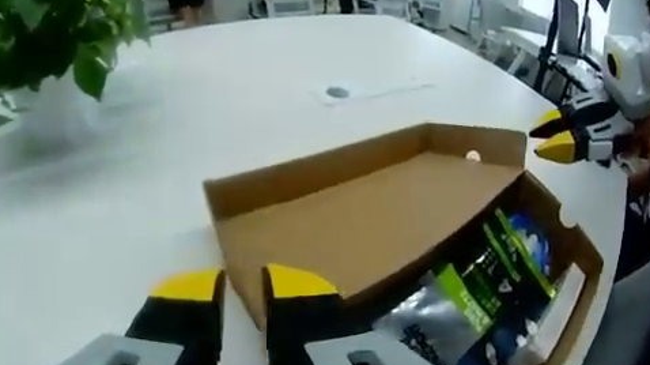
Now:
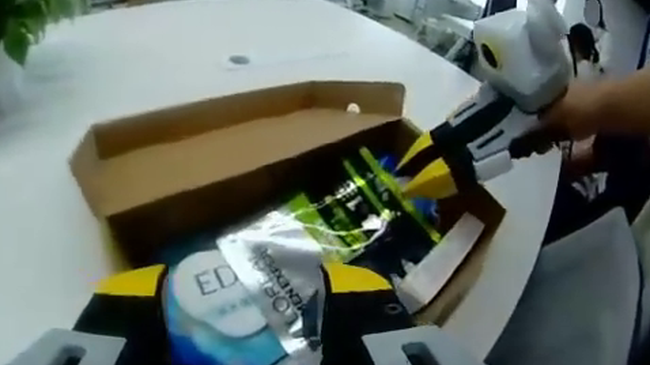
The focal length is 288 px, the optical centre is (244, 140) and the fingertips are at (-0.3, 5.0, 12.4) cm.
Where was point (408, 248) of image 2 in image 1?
[530, 307]
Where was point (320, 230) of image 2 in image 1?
[464, 301]
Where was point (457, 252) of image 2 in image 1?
[566, 306]
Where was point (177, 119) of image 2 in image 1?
[303, 173]
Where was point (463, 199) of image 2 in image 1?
[570, 251]
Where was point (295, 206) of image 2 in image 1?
[445, 277]
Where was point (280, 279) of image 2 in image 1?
[430, 354]
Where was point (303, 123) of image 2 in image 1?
[424, 171]
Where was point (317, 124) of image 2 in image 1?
[440, 174]
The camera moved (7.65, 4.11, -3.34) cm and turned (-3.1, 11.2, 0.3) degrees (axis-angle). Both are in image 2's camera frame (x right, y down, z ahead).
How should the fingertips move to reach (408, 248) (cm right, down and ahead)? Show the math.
Same point in image 1: (530, 307)
Lens distortion: too large to triangulate
Depth by eye ≈ 19.6 cm
Right of the camera ≈ 13.4 cm
Down from the camera ≈ 8.8 cm
Offset = (right, down, depth) − fingertips = (13.4, 8.8, 19.6) − (-0.3, 5.0, 12.4) = (13.7, 3.8, 7.2) cm
Between the fingers? no
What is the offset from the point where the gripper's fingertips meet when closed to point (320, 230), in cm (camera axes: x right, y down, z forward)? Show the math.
Same point in image 1: (464, 301)
Lens distortion: too large to triangulate
Depth by eye ≈ 21.3 cm
Right of the camera ≈ 6.0 cm
Down from the camera ≈ 7.1 cm
Offset = (right, down, depth) − fingertips = (6.0, 7.1, 21.3) − (-0.3, 5.0, 12.4) = (6.3, 2.1, 8.9) cm
Between the fingers? no
